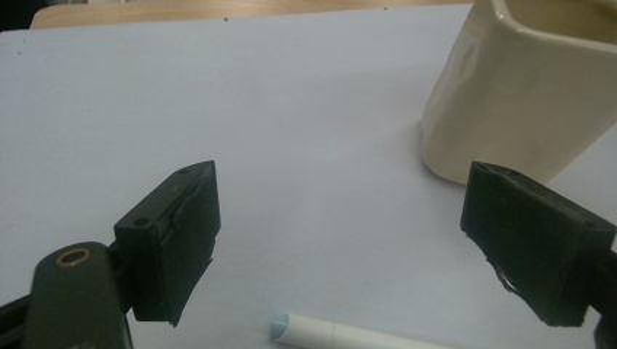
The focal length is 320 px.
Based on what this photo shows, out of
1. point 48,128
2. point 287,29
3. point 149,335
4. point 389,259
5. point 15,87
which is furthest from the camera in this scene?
point 287,29

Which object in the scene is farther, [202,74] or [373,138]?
[202,74]

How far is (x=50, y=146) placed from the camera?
211 millimetres

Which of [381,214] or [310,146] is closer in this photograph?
[381,214]

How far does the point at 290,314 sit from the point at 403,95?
0.216 m

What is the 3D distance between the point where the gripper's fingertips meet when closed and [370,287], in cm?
8.7

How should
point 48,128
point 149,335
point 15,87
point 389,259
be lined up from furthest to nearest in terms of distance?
point 15,87, point 48,128, point 389,259, point 149,335

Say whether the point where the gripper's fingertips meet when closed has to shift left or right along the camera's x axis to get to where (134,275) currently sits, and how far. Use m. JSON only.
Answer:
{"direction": "left", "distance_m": 0.046}

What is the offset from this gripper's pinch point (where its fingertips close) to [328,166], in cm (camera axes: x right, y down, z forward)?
(0.4, -0.8, 11.1)

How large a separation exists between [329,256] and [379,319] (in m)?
0.041

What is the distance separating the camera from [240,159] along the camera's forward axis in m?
0.220

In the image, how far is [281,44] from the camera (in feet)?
1.054

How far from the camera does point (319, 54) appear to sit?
31.4cm

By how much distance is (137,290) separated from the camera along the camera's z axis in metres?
0.066

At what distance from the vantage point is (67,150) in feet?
0.690

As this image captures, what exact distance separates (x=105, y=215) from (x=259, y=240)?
0.298 ft

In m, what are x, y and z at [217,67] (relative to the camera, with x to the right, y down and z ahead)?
(-0.083, -0.097, 0.286)

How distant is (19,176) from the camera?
0.194 meters

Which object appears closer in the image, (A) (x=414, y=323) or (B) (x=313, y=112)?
(A) (x=414, y=323)

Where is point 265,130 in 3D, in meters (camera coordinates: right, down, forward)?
(-0.033, -0.034, 0.240)

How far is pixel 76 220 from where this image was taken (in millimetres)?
179

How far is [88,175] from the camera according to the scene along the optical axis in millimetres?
199

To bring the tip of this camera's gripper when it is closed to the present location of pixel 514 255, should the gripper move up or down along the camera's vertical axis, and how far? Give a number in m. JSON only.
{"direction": "down", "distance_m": 0.019}

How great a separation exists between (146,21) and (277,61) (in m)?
0.188

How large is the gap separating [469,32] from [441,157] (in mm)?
75

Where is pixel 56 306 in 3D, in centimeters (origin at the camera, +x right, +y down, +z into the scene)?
(-4.0, 2.1, 5.0)

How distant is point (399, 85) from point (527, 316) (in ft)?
0.678
